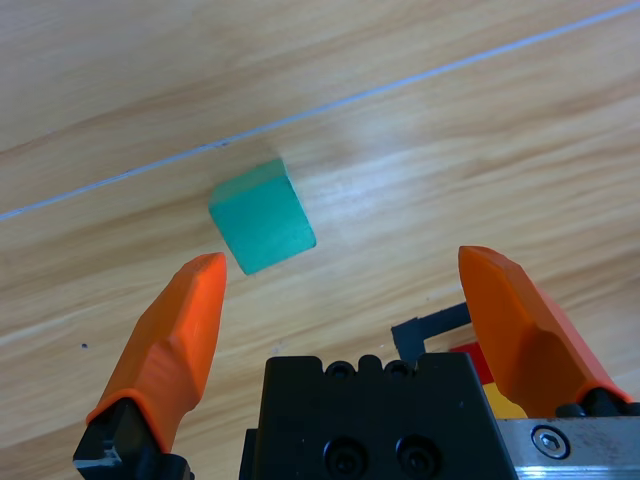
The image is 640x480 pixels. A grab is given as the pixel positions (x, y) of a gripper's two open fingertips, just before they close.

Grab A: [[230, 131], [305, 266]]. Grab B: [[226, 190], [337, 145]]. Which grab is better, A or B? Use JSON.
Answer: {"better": "A", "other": "finger_hits_object"}

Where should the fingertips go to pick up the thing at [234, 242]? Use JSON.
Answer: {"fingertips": [[211, 230], [316, 184]]}

